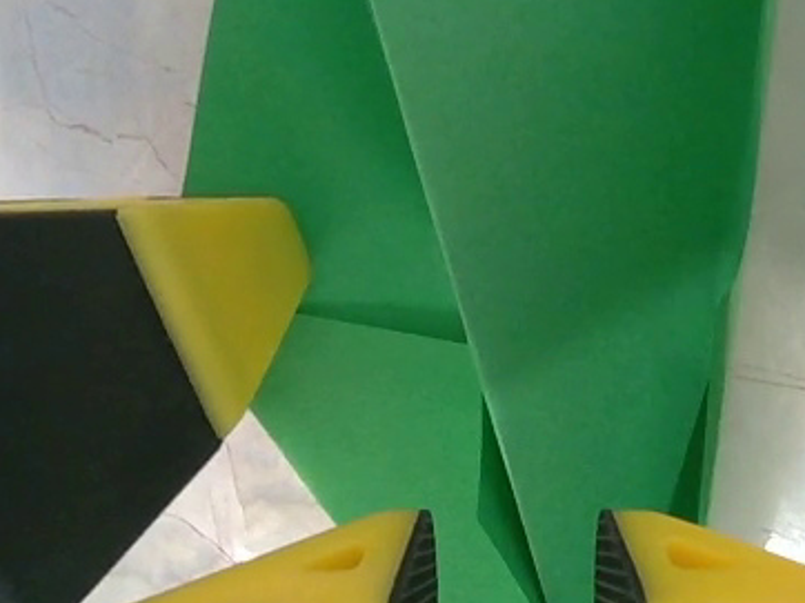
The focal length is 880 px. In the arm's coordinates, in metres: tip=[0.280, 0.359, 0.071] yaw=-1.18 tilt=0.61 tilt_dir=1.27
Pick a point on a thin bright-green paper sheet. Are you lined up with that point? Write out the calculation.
Thin bright-green paper sheet: pixel (494, 21)
Going straight down, the gripper lands at: (664, 424)
Gap right in the picture ≈ -0.026 m
Gap up in the picture ≈ 0.064 m
Picture right, in the arm's axes = (cos(yaw), sin(yaw)) = (cos(-1.18), sin(-1.18)) = (0.381, -0.925)
Picture up, in the arm's axes = (-sin(yaw), cos(yaw)) = (0.925, 0.381)
Move = gap right · picture right + gap up · picture up = -0.026 · (0.381, -0.925) + 0.064 · (0.925, 0.381) = (0.049, 0.048) m
Target = tip + move = (0.280, 0.359) + (0.049, 0.048) = (0.329, 0.407) m
Length of the move = √(0.049² + 0.048²) = 0.069 m
Lined up (within 0.02 m)? 0.069 ≥ 0.02, so no
